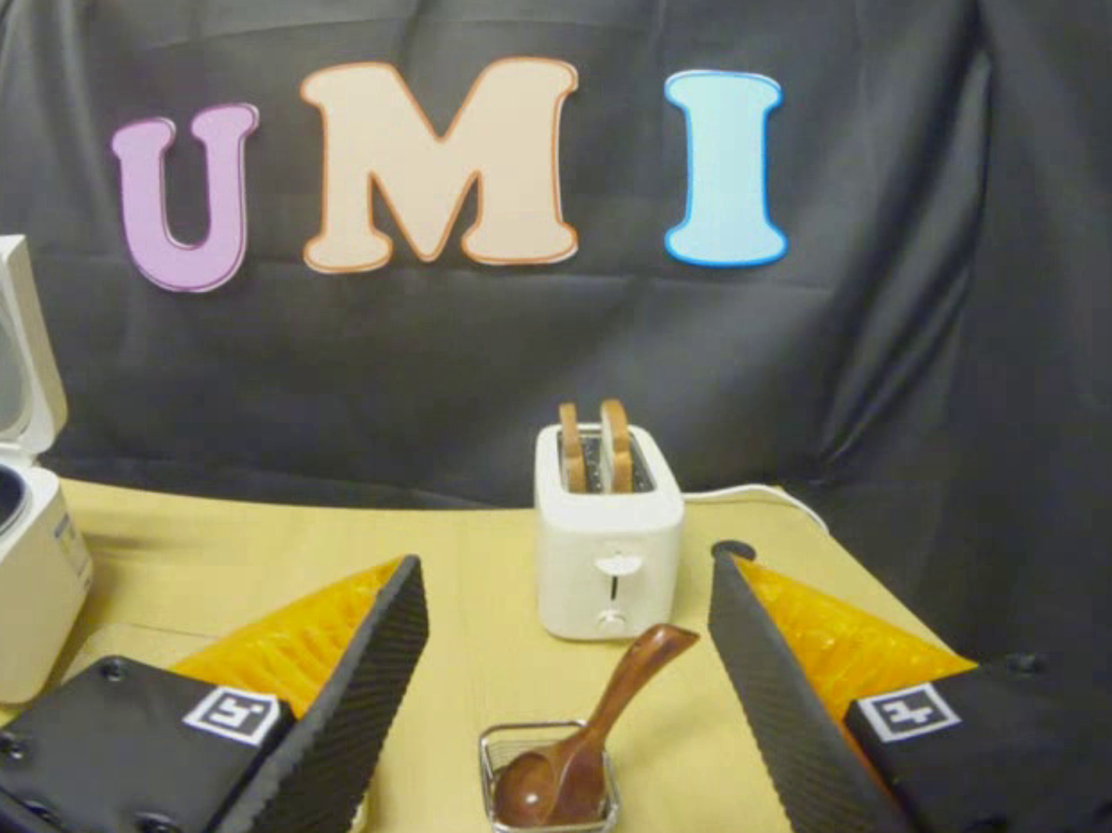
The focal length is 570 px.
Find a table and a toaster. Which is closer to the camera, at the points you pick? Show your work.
Table: at (255, 558), depth ≈ 54.4 cm
Toaster: at (609, 534), depth ≈ 43.6 cm
Depths: 43.6 < 54.4
Closer: toaster
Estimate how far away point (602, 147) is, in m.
0.74
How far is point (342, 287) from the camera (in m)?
0.74
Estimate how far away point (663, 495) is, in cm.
47.4
